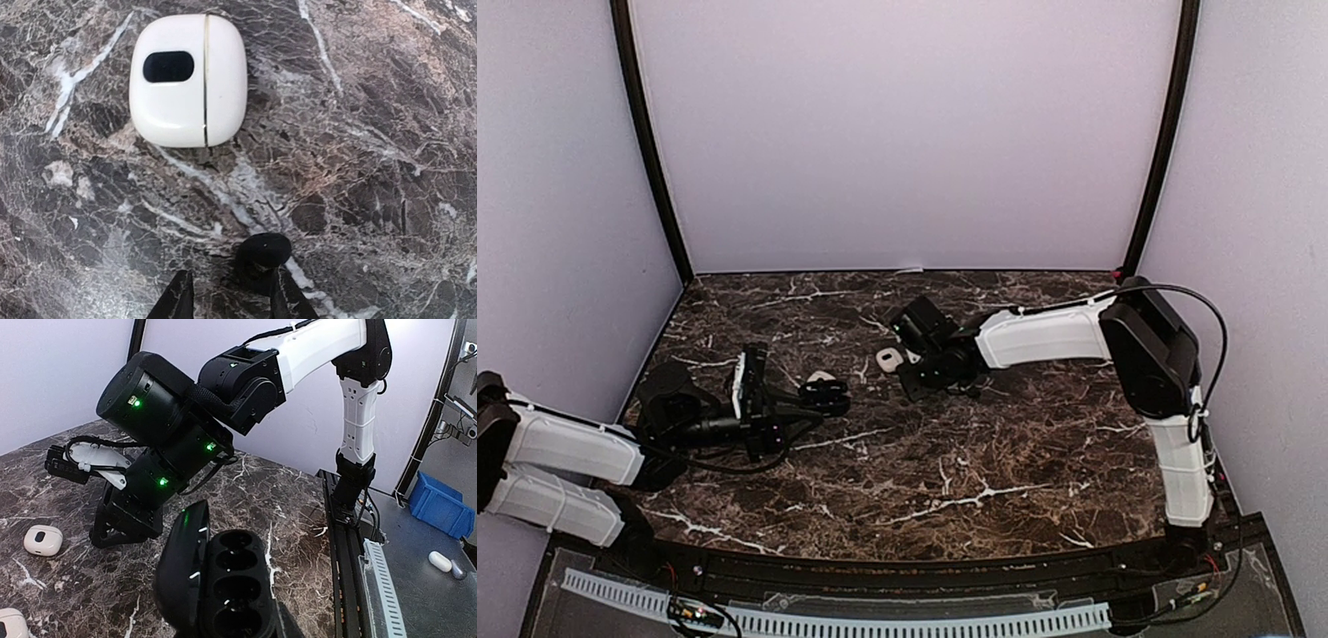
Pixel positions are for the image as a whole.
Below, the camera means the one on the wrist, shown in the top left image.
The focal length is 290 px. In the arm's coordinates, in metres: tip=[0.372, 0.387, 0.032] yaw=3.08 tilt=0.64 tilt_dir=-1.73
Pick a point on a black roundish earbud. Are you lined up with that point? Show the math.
Black roundish earbud: at (262, 253)
Going straight down, the gripper lands at: (229, 270)
Error right in the picture ≈ 0.015 m
Error up in the picture ≈ 0.007 m
Picture right, in the arm's axes = (cos(yaw), sin(yaw)) = (cos(3.08), sin(3.08)) = (-0.998, 0.062)
Picture up, in the arm's axes = (-sin(yaw), cos(yaw)) = (-0.062, -0.998)
Move = error right × picture right + error up × picture up = 0.015 × (-0.998, 0.062) + 0.007 × (-0.062, -0.998) = (-0.015, -0.006) m
Target = tip + move = (0.372, 0.387) + (-0.015, -0.006) = (0.357, 0.381) m
Distance to move = √((-0.015)² + (-0.006)²) = 0.016 m
Lined up (within 0.02 m)? 0.016 < 0.02, so yes
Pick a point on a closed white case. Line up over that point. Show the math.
Closed white case: at (188, 80)
Going straight down, the gripper lands at: (229, 270)
Error right in the picture ≈ -0.014 m
Error up in the picture ≈ 0.070 m
Picture right, in the arm's axes = (cos(yaw), sin(yaw)) = (cos(3.08), sin(3.08)) = (-0.998, 0.062)
Picture up, in the arm's axes = (-sin(yaw), cos(yaw)) = (-0.062, -0.998)
Move = error right × picture right + error up × picture up = -0.014 × (-0.998, 0.062) + 0.070 × (-0.062, -0.998) = (0.010, -0.071) m
Target = tip + move = (0.372, 0.387) + (0.010, -0.071) = (0.382, 0.316) m
Distance to move = √(0.010² + (-0.071)²) = 0.072 m
Already lined up (within 0.02 m)? 0.072 ≥ 0.02, so no
